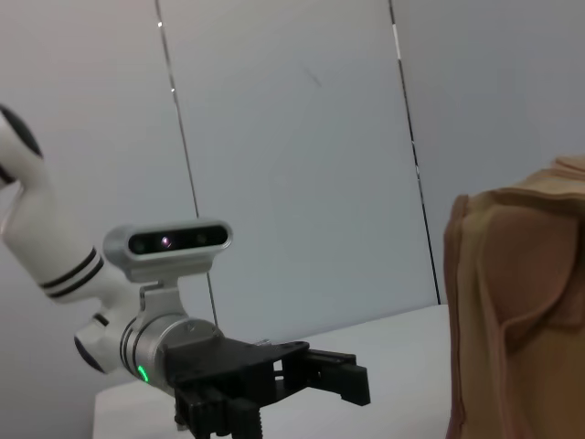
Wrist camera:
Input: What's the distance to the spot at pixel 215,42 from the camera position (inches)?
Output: approx. 34.4 inches
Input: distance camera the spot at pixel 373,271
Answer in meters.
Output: approx. 0.949 meters
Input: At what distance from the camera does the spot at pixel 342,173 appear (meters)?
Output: approx. 0.934 meters
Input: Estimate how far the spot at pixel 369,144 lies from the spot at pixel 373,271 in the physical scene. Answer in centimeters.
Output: approx. 21.9 centimeters
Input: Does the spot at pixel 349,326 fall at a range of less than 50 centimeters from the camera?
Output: nope
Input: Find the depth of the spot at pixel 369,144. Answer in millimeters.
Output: approx. 951 millimeters
